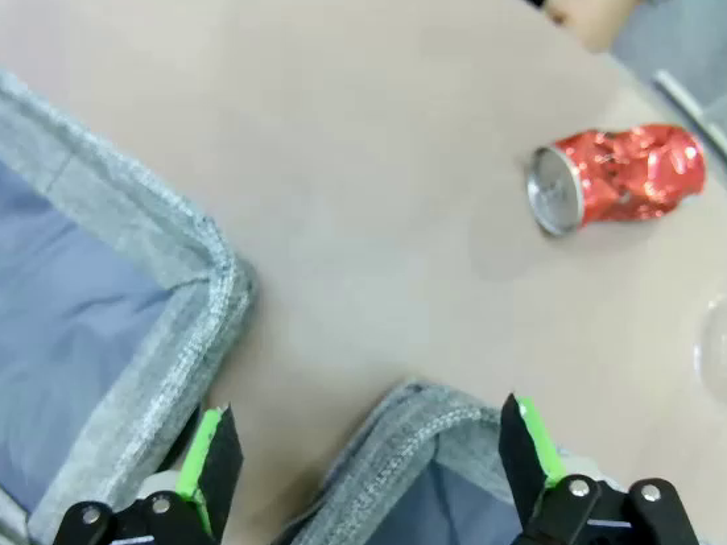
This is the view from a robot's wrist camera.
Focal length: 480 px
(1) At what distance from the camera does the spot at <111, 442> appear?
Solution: 0.213 metres
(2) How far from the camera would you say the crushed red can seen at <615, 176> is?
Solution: 0.241 metres
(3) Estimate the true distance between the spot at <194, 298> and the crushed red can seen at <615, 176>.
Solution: 0.233 metres
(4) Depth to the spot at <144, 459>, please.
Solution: 0.160 metres
